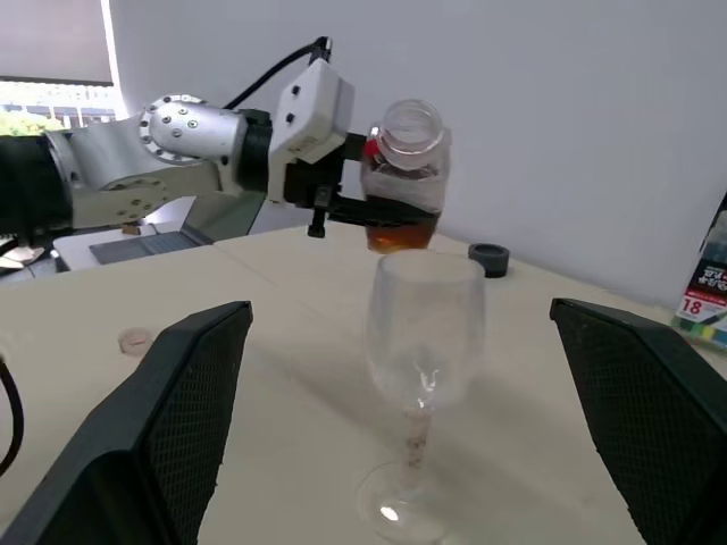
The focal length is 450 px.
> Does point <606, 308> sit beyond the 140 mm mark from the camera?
No.
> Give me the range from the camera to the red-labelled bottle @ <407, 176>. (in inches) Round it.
I'd estimate 11 in.
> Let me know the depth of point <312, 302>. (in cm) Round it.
Its depth is about 56 cm.
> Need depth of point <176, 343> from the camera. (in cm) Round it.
Depth: 7 cm.
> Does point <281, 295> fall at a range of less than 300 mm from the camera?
No.
